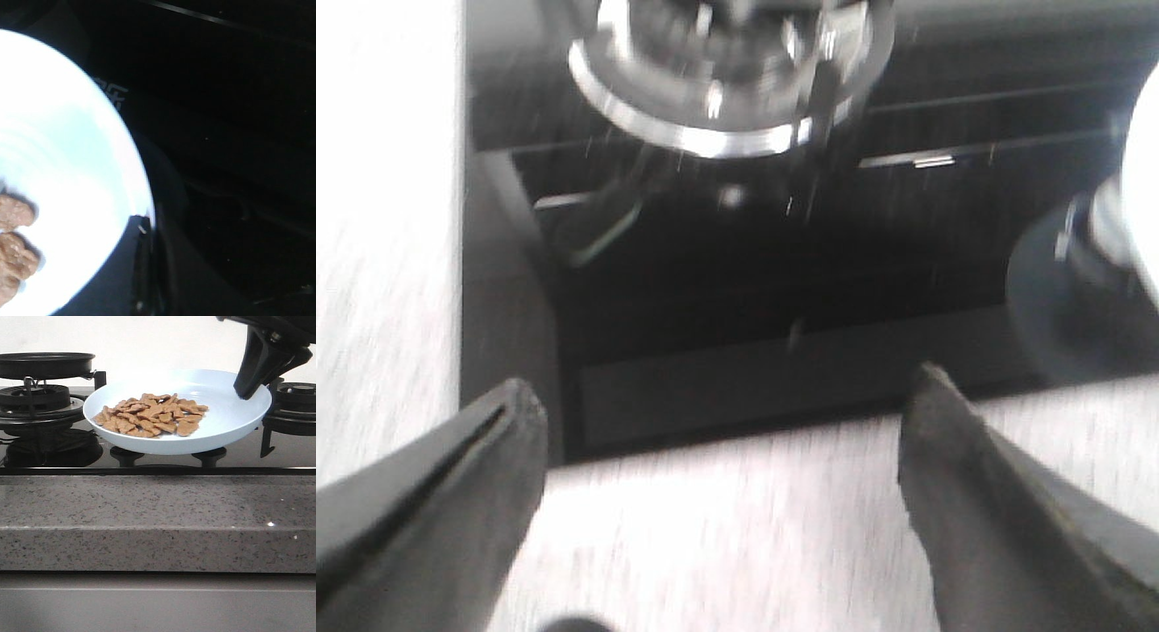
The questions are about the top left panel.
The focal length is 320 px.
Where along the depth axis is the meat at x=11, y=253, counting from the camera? 13.7 cm.
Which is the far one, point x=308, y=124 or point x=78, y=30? Point x=78, y=30.
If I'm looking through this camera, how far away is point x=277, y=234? 17.2 cm.
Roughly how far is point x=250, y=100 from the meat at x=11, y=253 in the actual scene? 14.4 cm.
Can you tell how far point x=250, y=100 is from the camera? 18.5 cm.
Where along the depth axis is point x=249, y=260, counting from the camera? 17.2 cm.
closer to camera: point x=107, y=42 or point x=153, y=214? Point x=153, y=214.
